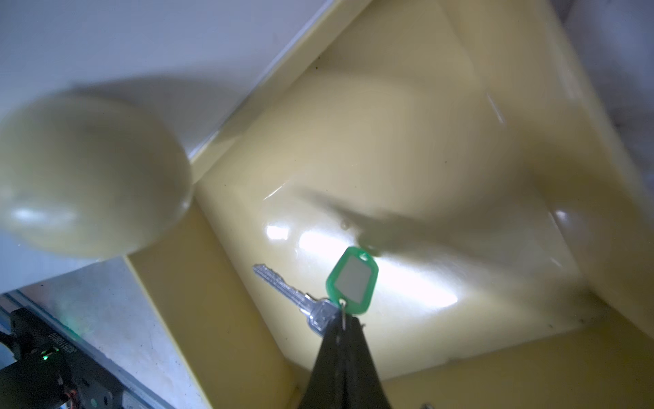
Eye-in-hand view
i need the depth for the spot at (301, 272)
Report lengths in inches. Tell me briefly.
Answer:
Maybe 6.2in.
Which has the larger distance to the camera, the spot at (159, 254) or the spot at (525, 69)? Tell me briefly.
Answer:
The spot at (159, 254) is deeper.
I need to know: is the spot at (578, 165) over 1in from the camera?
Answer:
yes
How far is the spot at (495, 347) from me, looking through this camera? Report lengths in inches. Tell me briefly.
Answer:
Approximately 5.0in.
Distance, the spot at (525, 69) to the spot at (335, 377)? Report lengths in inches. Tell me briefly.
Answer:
~4.3in
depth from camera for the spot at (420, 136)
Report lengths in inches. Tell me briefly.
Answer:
Close to 4.8in.
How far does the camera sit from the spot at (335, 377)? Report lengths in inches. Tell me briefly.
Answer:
The camera is 2.5in from the spot at (335, 377).
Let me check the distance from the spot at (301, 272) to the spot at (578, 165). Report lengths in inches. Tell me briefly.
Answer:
About 5.6in, straight-line.
